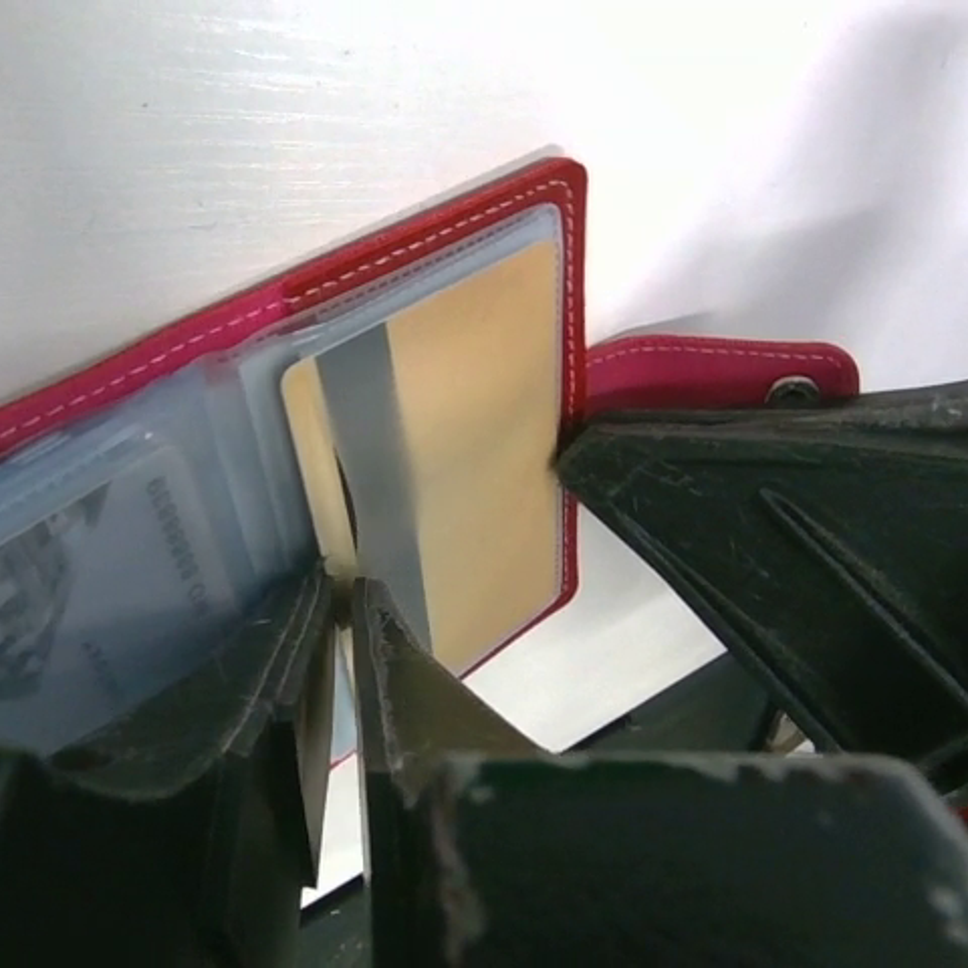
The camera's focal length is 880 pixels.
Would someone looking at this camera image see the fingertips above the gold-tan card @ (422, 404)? no
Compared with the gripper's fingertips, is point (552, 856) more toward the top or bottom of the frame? bottom
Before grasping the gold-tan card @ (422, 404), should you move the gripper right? yes
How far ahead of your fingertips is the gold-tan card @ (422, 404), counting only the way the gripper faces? 0.021 metres
